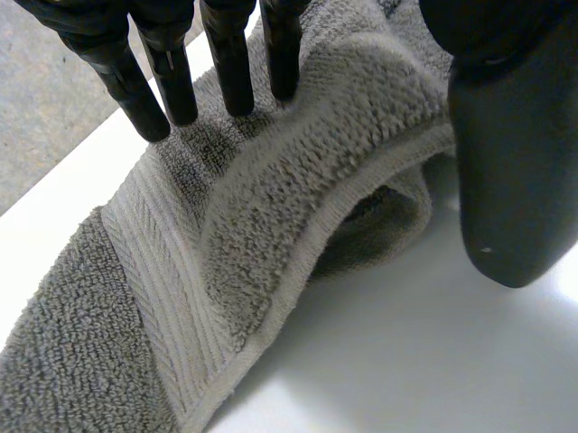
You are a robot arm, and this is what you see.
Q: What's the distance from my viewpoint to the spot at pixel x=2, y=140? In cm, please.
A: It's roughly 53.9 centimeters from the lens.
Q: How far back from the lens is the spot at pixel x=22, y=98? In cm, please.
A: Around 53.4 centimeters.
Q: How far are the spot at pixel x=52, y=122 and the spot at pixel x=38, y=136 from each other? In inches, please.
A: That's roughly 1.3 inches.
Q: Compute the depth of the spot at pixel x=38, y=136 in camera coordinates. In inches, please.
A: About 22.1 inches from the camera.
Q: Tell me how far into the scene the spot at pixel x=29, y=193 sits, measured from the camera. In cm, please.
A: Depth: 56.6 centimeters.
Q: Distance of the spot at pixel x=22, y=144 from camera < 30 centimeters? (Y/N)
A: N
